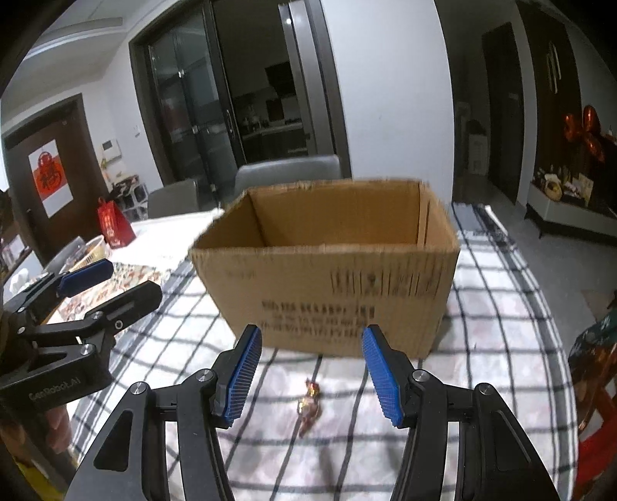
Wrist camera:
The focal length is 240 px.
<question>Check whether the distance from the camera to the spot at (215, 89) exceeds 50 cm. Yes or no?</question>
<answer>yes</answer>
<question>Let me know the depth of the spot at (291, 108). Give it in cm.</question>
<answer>307.1 cm</answer>
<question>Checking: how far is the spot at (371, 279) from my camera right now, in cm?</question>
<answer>16.8 cm</answer>
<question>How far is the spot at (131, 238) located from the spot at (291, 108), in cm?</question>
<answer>331.3 cm</answer>
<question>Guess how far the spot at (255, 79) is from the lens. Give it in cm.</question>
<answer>269.7 cm</answer>
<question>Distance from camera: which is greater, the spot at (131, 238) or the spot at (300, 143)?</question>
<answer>the spot at (300, 143)</answer>
